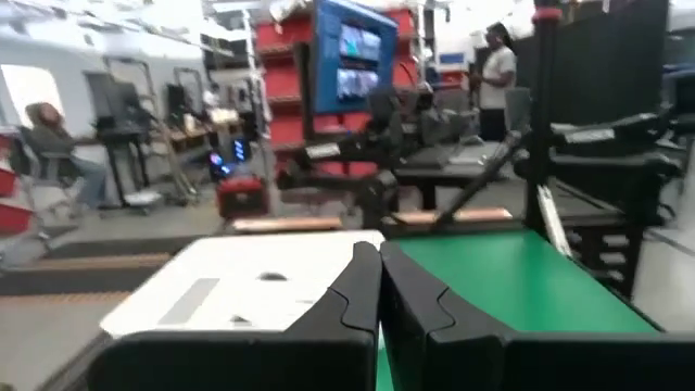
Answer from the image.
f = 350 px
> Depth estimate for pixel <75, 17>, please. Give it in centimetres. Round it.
428 centimetres
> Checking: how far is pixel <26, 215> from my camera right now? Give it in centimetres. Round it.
336 centimetres
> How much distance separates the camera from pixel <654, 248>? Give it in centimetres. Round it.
262 centimetres
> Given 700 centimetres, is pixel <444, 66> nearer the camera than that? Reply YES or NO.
YES
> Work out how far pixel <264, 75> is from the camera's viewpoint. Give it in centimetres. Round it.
273 centimetres
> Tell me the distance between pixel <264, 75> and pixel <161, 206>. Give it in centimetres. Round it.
275 centimetres
